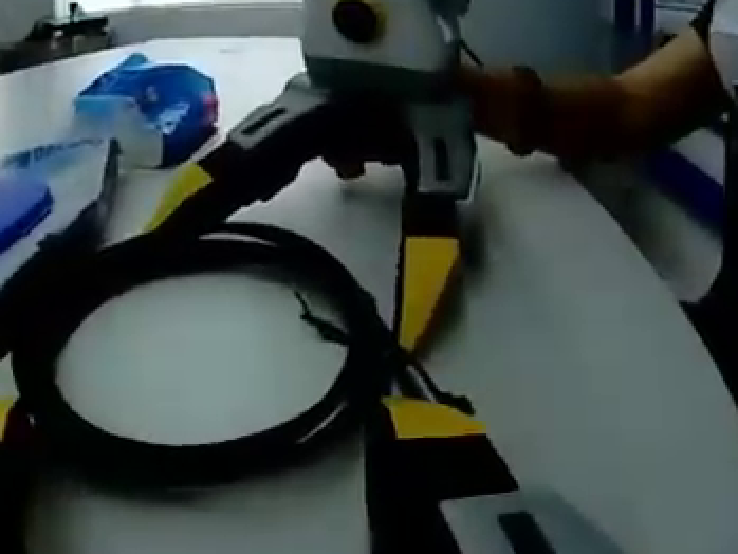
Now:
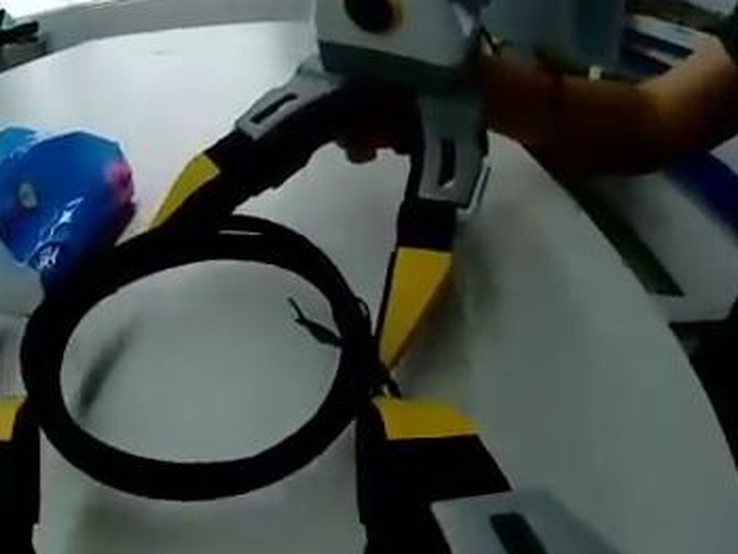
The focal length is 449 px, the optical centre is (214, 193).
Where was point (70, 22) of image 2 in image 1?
[139, 21]
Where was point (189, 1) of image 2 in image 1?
[252, 12]
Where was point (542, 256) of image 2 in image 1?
[500, 178]
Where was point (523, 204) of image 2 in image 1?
[496, 153]
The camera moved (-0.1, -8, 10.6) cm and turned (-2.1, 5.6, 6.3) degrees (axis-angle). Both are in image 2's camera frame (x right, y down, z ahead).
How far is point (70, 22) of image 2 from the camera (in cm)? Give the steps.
Match in image 1: (139, 21)
Lens distortion: too large to triangulate
Depth ~ 224.7 cm
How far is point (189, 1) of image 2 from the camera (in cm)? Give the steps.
Match in image 1: (252, 12)
Lens distortion: too large to triangulate
Depth ~ 204.1 cm
